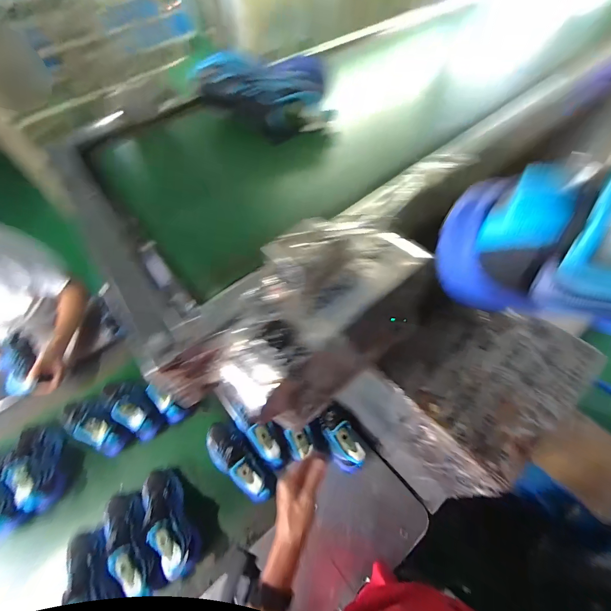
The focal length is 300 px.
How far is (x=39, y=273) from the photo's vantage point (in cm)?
98.4

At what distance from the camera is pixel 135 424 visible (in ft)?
2.637

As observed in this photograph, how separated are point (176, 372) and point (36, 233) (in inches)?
39.33

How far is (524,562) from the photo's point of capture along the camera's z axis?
1.072m

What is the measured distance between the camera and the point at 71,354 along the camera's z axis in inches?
40.46

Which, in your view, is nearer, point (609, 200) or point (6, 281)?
point (609, 200)

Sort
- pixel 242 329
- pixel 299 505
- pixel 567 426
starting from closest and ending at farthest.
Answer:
pixel 242 329, pixel 299 505, pixel 567 426

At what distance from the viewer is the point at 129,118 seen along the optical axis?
0.555m

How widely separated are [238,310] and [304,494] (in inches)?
13.06

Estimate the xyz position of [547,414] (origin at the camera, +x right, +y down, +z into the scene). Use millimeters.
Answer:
(357, 161, 441)

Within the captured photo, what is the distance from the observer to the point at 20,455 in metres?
0.777

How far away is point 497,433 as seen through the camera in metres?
0.431

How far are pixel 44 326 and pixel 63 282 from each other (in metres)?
0.201

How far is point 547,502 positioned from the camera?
104.9 cm

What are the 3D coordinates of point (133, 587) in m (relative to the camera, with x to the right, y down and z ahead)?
(-0.357, 0.587, 0.621)

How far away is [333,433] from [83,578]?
601 mm

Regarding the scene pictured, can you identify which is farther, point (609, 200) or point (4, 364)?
point (4, 364)

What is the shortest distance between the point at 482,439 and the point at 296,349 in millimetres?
334

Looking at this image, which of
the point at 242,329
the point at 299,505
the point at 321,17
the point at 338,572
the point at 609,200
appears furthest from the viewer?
the point at 321,17

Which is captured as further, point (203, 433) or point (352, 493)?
point (203, 433)

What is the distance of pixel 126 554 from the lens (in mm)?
641

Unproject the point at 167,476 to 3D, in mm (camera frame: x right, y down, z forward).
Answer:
(-354, 439, 767)

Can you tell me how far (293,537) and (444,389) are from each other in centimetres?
30.8
